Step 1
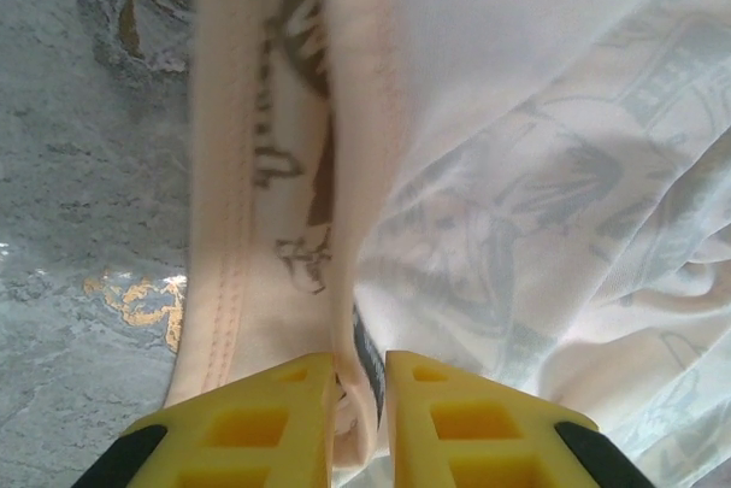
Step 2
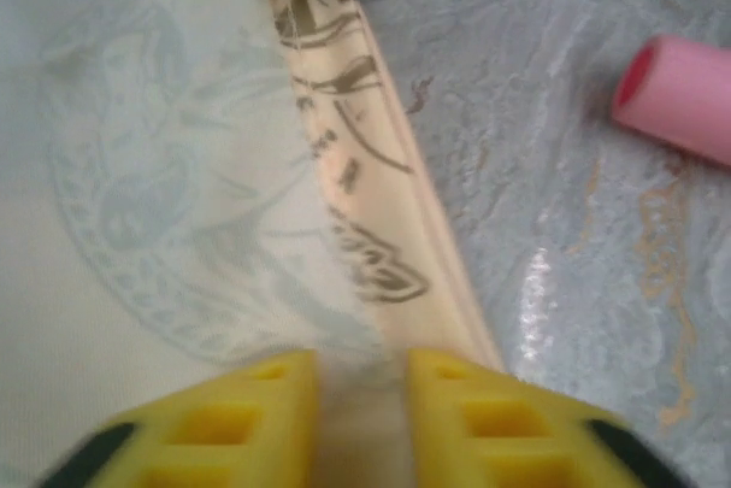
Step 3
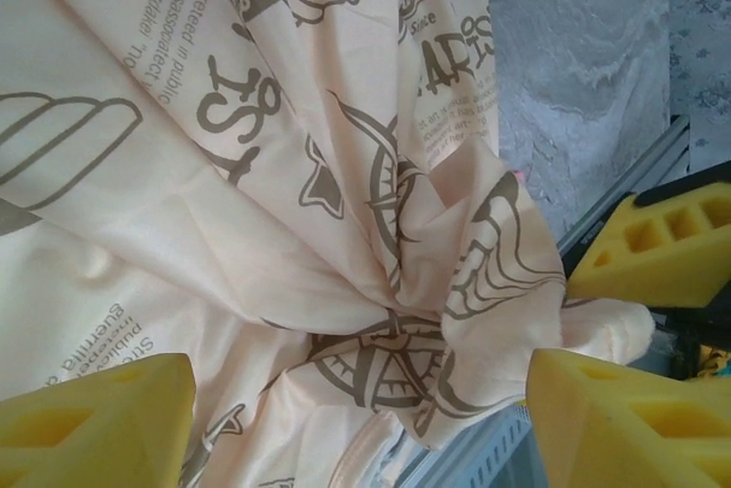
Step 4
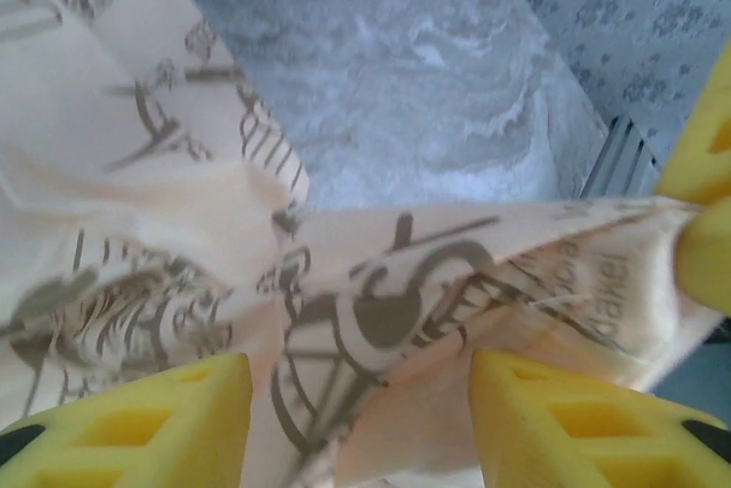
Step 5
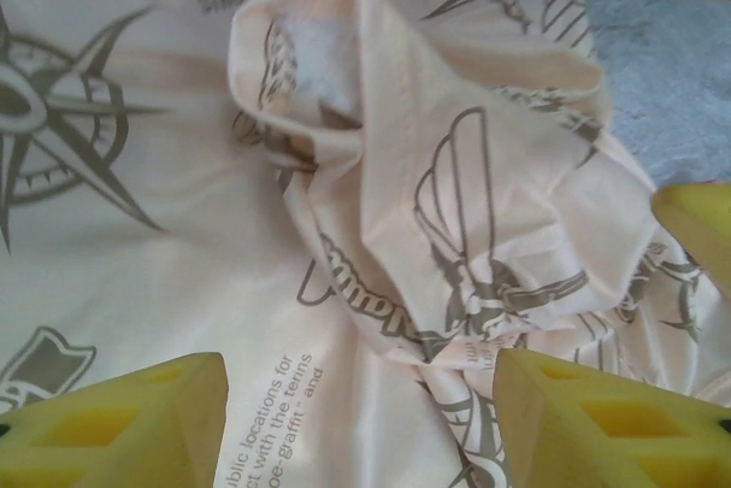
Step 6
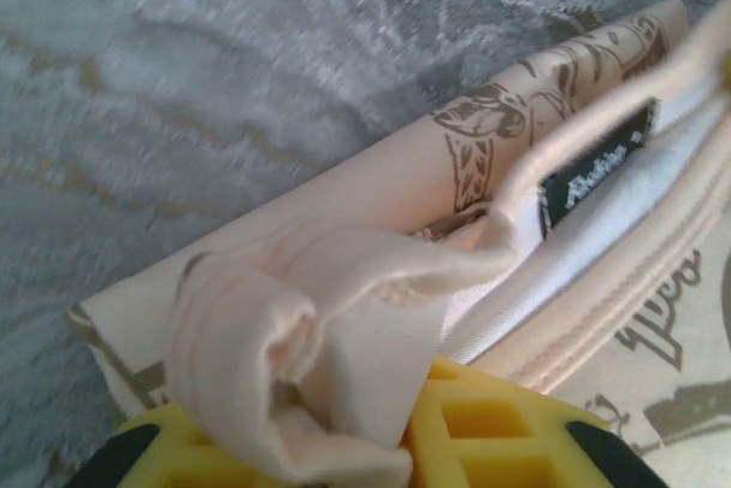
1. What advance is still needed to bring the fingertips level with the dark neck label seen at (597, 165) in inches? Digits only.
1.4
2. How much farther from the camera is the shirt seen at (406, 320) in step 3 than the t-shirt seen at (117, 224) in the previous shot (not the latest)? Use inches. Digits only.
1.3
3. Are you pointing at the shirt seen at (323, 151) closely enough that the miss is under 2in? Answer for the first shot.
yes
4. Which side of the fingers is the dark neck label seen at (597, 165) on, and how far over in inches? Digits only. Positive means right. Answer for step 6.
2.2
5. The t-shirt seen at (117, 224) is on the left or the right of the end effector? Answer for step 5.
left
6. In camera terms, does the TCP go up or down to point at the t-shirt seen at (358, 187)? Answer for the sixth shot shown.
up
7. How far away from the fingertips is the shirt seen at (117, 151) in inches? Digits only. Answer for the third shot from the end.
6.4
